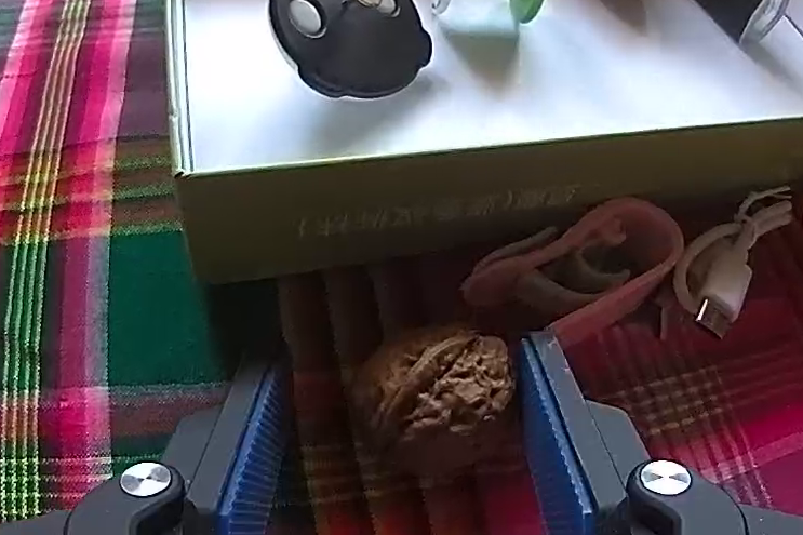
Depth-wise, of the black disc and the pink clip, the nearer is the pink clip.
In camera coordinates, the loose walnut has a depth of 4.2 in.
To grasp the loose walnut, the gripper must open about 1.2 in.
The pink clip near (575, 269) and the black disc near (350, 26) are 3.1 in apart.
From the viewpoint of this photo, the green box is 5.3 in away.
